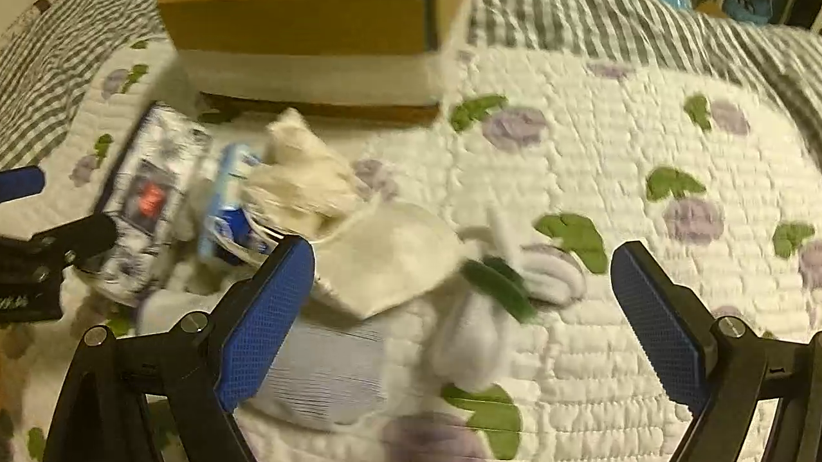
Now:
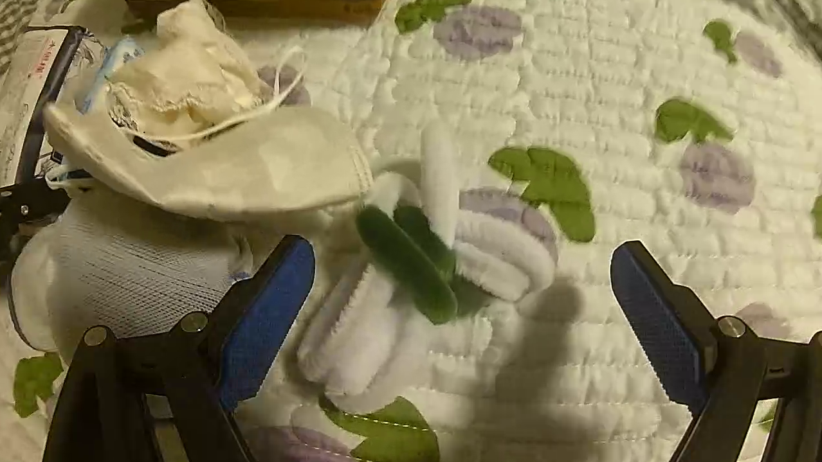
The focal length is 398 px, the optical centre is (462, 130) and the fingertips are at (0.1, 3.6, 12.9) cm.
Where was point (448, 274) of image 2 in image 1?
[523, 290]
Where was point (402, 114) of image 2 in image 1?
[469, 195]
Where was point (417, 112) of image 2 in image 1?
[479, 194]
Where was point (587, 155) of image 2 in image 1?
[599, 215]
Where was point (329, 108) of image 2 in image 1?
[414, 195]
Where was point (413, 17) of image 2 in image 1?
[463, 117]
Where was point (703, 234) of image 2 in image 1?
[684, 262]
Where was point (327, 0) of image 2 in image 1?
[398, 109]
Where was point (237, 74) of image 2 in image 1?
[343, 178]
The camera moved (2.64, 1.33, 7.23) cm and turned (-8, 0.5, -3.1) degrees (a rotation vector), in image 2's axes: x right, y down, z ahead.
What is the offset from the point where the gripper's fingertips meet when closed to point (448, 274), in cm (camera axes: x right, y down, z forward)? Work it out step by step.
Same point in image 1: (523, 290)
Lens distortion: too large to triangulate
Depth by eye ≈ 10.2 cm
Right of the camera ≈ -0.4 cm
Down from the camera ≈ 3.9 cm
From the fingertips = (right, down, depth) - fingertips = (-0.4, 3.9, 10.2) - (0.1, 3.6, 12.9) = (-0.5, 0.3, -2.7) cm
Between the fingers? maybe
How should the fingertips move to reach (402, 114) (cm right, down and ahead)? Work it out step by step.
Same point in image 1: (469, 195)
Lens distortion: small
With the camera's turn undone = (469, 195) rotated by (8, -0.5, 3.1) degrees = (463, 139)
Shift in x = 463 - 402 = 61 px
Pixels from centre = 463 - 462 = 1 px
Depth = (focal length × move right - pixels from centre × move ahead) / shift = (398 × 2.64 - 1 × 7.23) / 61 = (1050.72 - 7.23) / 61 = 1043.49 / 61 = 17.1 cm
Right of the camera = (x - centre x) × depth / focal length = (402 - 462) × 17.1 / 398 = -2.6 cm
Down from the camera = (y - centre y) × depth / focal length = (114 - 130) × 17.1 / 398 = -0.7 cm
From the fingertips = (right, down, depth) - fingertips = (-2.6, -0.7, 17.1) - (0.1, 3.6, 12.9) = (-2.7, -4.3, 4.2) cm
Between the fingers? no
